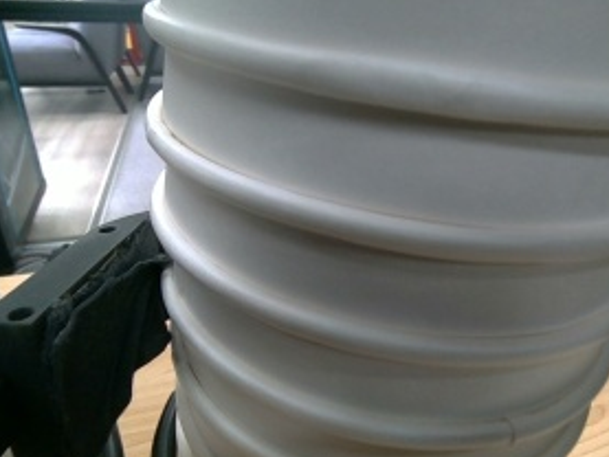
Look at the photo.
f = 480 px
The depth at the spot at pixel 27,82 is 2.9 m.
The depth at the spot at pixel 126,185 is 2.1 m.
The depth at the spot at pixel 31,244 is 1.7 m.
The depth at the spot at pixel 111,207 is 2.0 m.
The depth at the spot at pixel 137,47 is 3.6 m.
The 3D distance between the spot at pixel 31,244 and the spot at pixel 111,207 comes to 0.3 m.
